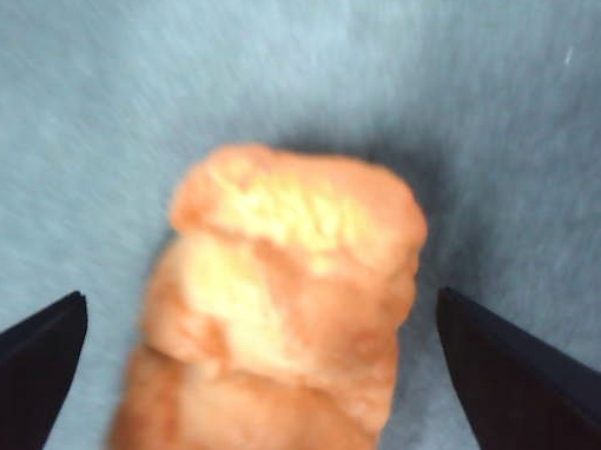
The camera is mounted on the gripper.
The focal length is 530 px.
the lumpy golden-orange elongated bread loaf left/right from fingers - 0.3 cm to the right
